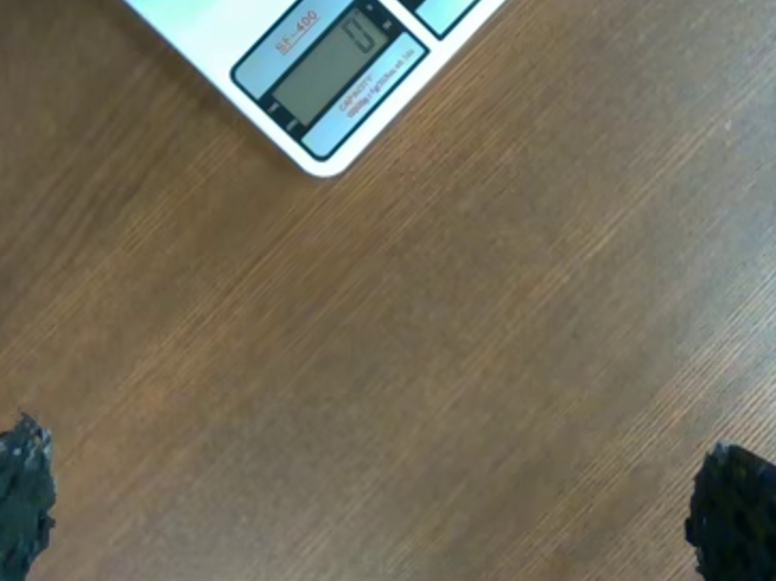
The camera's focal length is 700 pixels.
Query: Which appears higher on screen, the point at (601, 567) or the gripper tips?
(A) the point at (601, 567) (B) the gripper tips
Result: (B) the gripper tips
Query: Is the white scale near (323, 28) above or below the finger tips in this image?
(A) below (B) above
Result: (B) above
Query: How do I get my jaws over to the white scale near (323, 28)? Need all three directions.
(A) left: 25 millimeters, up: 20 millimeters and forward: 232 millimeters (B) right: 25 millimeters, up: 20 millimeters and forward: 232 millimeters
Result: (A) left: 25 millimeters, up: 20 millimeters and forward: 232 millimeters
